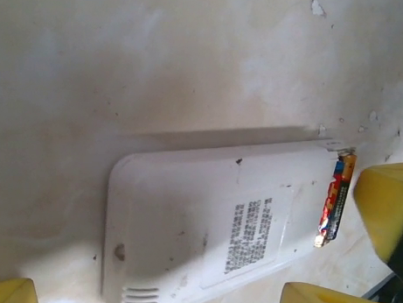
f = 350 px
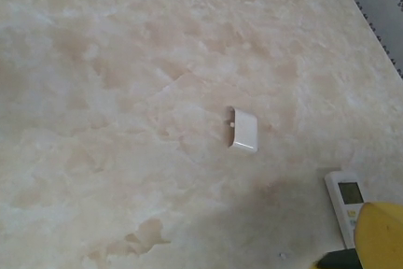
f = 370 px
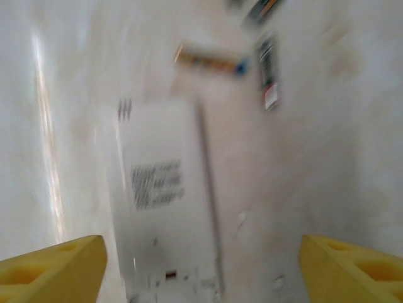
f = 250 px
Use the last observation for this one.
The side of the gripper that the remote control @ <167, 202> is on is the left.
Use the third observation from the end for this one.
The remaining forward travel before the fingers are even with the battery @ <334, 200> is 6.1 centimetres.
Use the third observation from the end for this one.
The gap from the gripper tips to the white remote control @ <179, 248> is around 1.5 centimetres.
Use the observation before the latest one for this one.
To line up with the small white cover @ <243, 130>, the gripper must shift right.
